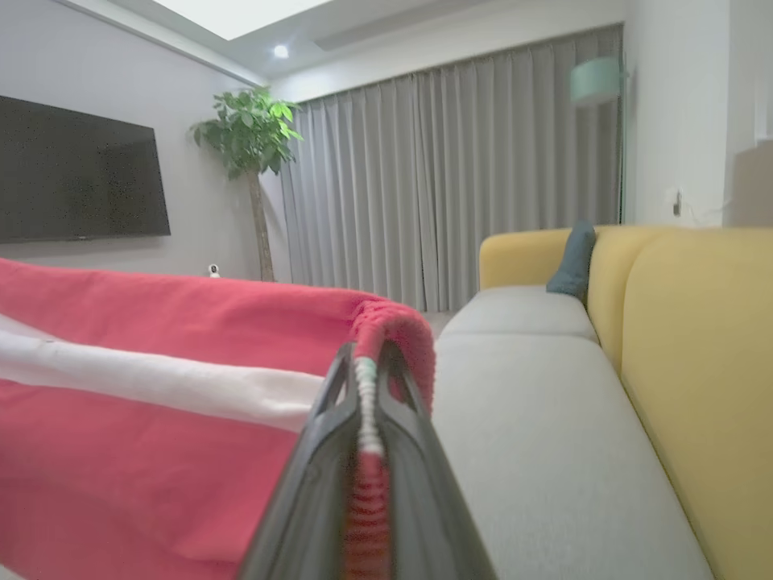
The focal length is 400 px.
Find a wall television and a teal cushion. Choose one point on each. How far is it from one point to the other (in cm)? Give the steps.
Wall television: at (38, 164), depth ≈ 199.5 cm
Teal cushion: at (573, 258), depth ≈ 200.0 cm
Difference in the image plane ≈ 279.0 cm
Depth difference = 200.0 − 199.5 = 0.5 cm
Straight-line distance = √(difference in the image plane² + depth difference²) = √(279.0² + 0.5²) = 279.0 cm
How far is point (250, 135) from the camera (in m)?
3.080
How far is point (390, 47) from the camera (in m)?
3.302
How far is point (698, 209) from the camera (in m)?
1.442
